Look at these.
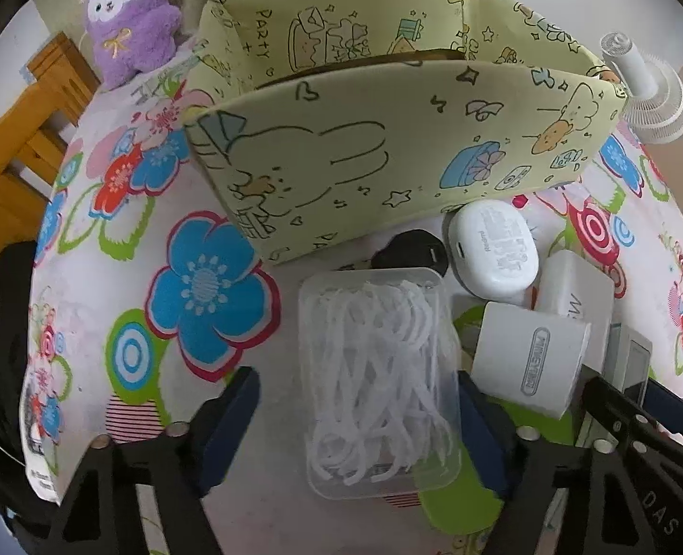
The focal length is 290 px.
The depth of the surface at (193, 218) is 6.3 inches.
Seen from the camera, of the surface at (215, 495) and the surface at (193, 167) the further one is the surface at (193, 167).
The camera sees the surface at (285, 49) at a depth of 5.9 inches.
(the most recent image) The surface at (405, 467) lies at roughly 3.5 inches from the camera.
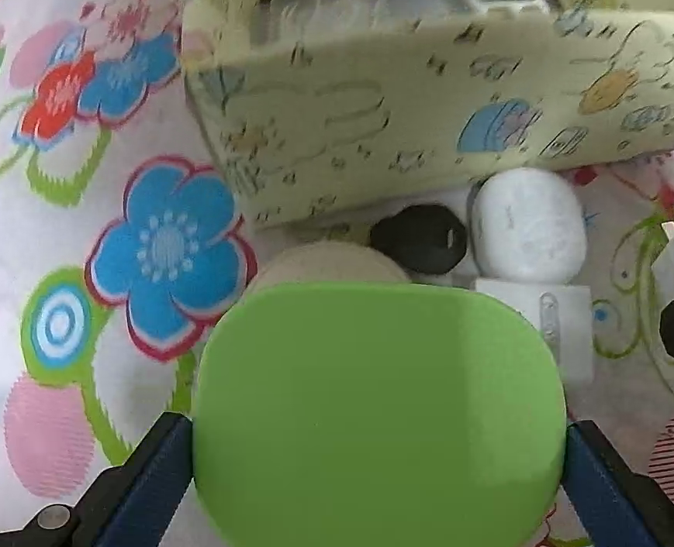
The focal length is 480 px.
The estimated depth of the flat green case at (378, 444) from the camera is 4.0 inches.
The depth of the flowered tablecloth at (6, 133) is 9.5 inches.
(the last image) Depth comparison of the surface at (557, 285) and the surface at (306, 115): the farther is the surface at (557, 285).
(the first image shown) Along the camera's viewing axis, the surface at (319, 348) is 4.2 inches out.
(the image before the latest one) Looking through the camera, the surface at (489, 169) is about 4.4 inches away.
